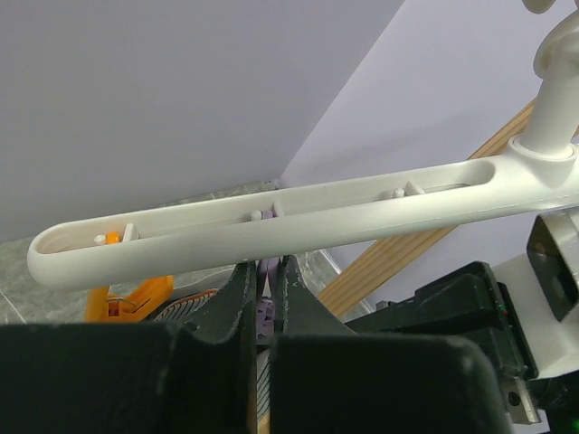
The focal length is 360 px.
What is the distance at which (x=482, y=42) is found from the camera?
577mm

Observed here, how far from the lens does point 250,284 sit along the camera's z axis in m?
0.107

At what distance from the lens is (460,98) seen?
0.618 metres

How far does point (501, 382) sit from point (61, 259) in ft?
0.636

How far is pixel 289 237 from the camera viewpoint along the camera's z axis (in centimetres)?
11.3

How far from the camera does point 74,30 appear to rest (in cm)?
33.7

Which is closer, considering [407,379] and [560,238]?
[407,379]

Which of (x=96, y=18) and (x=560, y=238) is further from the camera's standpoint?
(x=96, y=18)

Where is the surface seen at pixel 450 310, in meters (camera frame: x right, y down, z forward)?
(0.085, 0.048, 0.185)

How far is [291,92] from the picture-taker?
2.142 ft

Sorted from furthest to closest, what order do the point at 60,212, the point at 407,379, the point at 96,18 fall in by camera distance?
the point at 60,212 → the point at 96,18 → the point at 407,379

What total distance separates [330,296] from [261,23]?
15.48 inches

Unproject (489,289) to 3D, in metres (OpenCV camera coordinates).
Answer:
(0.105, 0.037, 0.183)

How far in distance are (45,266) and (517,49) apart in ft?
2.239

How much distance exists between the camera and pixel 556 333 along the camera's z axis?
16.5 centimetres

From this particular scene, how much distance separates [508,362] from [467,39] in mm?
600

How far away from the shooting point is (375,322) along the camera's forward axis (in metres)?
0.202

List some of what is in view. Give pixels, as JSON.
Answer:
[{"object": "orange clip", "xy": [137, 295]}, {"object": "purple clip", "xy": [264, 312]}]
